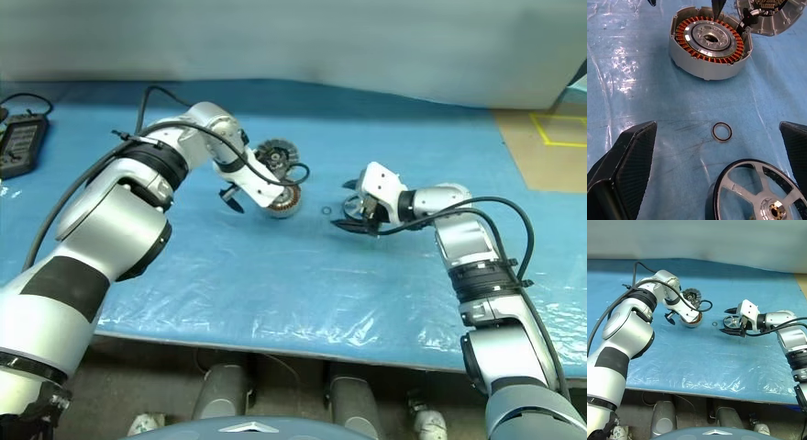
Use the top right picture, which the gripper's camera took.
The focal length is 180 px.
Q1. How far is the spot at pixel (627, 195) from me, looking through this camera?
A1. about 6.6cm

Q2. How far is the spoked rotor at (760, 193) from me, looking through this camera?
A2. about 12.5cm

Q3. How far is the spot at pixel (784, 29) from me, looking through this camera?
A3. about 17.3cm

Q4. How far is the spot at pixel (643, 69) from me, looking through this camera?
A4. about 19.0cm

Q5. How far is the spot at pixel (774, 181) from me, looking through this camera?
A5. about 15.5cm

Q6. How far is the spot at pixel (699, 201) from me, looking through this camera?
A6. about 13.9cm

